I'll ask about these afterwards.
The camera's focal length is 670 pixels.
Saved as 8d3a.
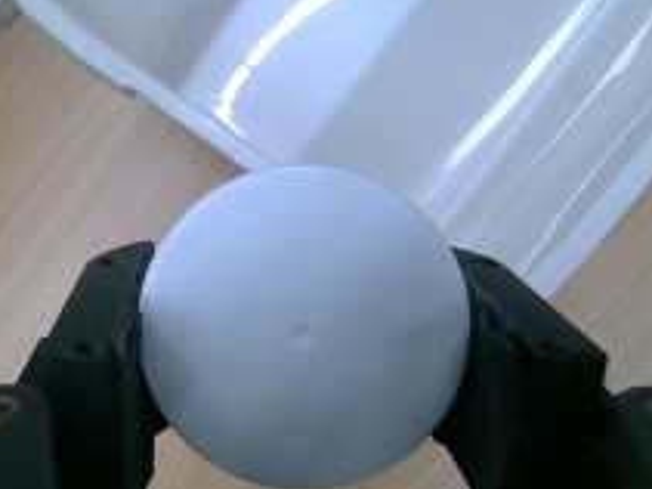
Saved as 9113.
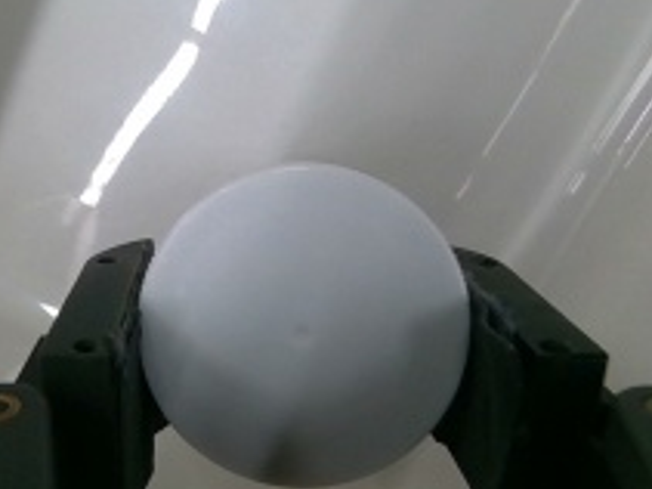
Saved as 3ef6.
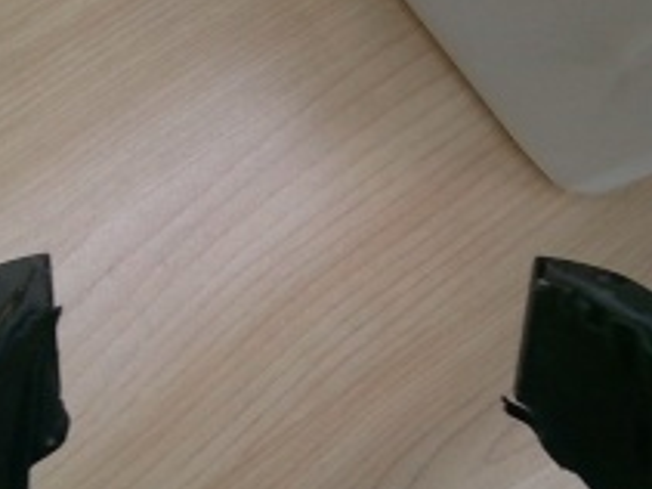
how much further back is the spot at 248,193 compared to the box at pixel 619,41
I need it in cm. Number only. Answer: 5.0
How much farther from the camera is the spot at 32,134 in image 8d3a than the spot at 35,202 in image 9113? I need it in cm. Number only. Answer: 14.3
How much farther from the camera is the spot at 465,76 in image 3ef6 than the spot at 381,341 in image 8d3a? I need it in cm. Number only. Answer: 14.2
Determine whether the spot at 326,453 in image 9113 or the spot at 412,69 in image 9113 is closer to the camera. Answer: spot at 326,453 in image 9113
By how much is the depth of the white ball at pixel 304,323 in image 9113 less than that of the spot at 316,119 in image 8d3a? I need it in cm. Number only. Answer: 21.8
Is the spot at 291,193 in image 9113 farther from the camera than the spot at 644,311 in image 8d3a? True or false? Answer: False
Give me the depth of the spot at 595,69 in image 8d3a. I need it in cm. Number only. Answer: 31.1
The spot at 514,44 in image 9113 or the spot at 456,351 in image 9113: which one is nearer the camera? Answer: spot at 456,351 in image 9113
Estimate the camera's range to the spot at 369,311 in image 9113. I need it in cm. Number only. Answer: 9.0
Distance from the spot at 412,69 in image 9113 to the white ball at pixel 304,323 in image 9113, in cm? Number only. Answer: 8.6
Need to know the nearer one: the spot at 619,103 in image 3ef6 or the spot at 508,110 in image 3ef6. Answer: spot at 619,103 in image 3ef6
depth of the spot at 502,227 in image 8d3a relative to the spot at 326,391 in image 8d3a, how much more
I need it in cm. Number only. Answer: 22.2
